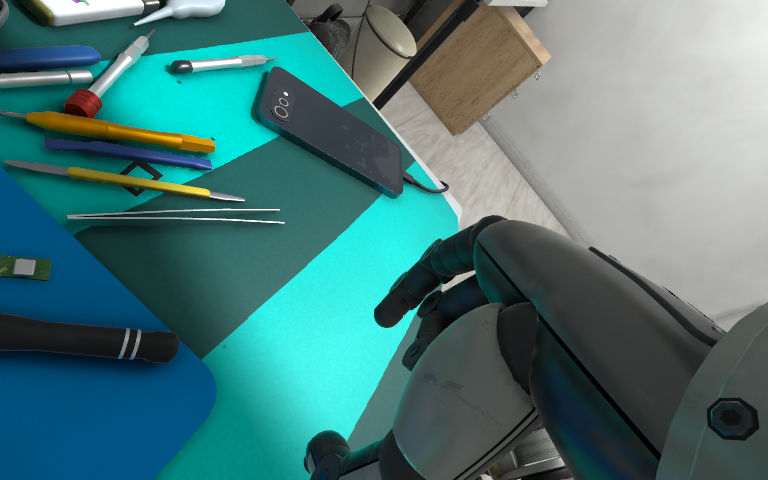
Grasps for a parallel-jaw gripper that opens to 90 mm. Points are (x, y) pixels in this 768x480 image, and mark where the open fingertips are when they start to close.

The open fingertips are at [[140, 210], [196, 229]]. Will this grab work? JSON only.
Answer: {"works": false, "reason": "slips"}

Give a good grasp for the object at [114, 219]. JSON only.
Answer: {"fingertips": [[181, 197], [196, 242]]}

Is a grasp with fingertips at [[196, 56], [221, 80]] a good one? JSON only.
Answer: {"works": true}

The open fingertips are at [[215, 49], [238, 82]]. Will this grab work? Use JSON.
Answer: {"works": true}

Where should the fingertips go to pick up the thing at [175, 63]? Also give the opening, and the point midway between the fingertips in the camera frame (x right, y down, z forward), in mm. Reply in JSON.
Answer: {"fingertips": [[215, 52], [238, 80]], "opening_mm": 29, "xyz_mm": [-127, -141, 319]}

